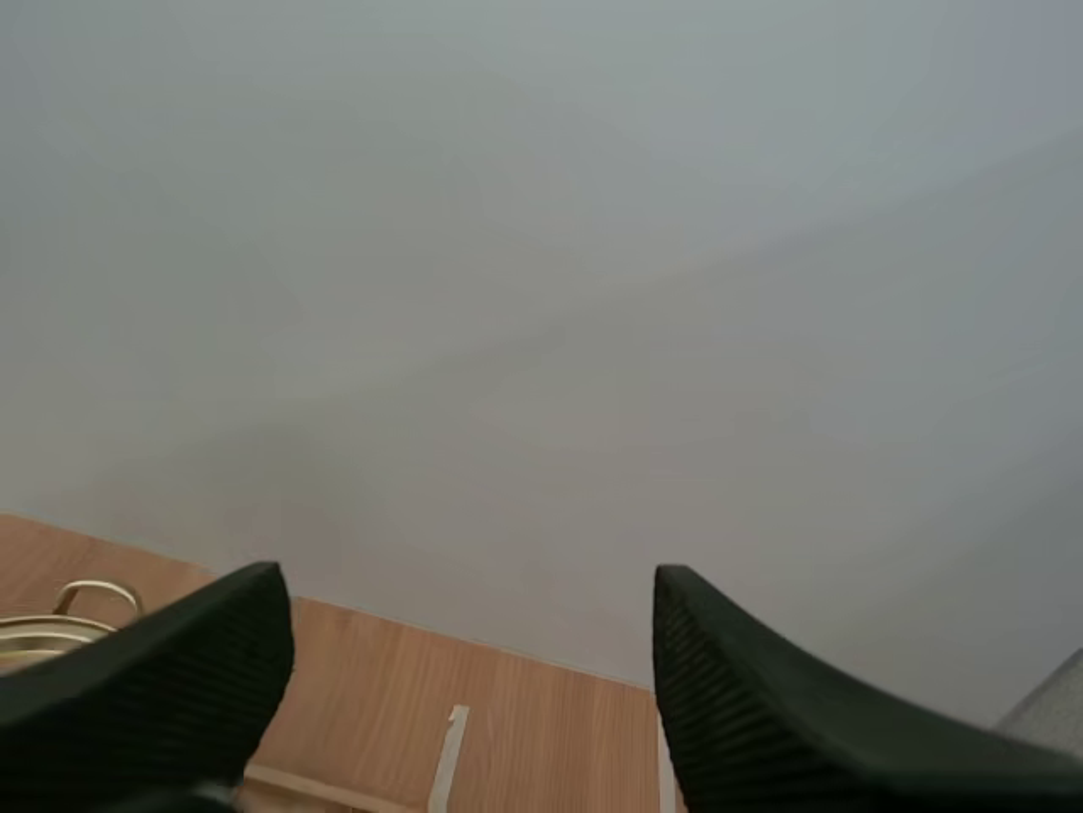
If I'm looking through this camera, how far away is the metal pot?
The camera is 38.5 cm from the metal pot.

